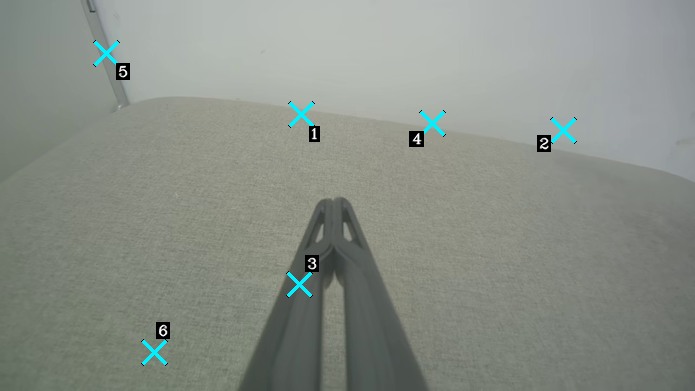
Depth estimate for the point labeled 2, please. About 62.9 cm
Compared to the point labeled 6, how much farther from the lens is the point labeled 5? About 42.2 cm
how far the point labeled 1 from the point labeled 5 About 51.4 cm
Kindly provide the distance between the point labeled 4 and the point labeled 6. About 63.1 cm
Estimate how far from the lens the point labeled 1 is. About 44.4 cm
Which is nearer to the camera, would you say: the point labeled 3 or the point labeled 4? The point labeled 3
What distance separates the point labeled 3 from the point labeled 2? About 79.2 cm
